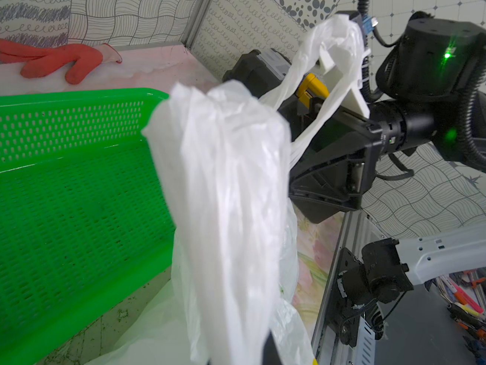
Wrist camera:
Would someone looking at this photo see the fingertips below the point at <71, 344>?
no
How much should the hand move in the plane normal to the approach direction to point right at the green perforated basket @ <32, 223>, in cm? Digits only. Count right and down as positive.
(-27, 13)
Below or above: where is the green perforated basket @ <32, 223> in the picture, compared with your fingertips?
above
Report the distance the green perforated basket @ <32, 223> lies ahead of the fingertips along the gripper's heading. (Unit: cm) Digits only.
19
